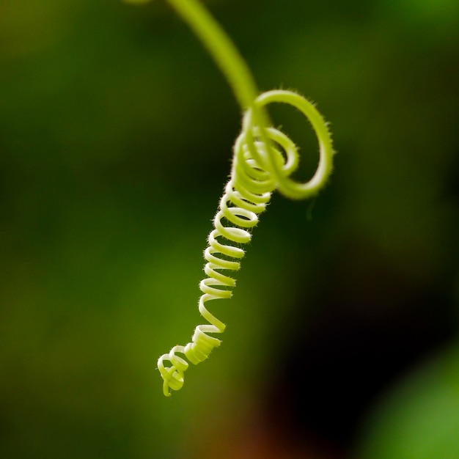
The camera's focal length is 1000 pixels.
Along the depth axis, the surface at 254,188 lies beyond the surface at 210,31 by two centimetres.
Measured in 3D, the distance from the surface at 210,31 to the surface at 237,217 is three centimetres.
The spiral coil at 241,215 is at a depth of twelve centimetres.
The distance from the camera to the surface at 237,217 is twelve centimetres.
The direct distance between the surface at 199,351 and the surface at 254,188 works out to two centimetres.
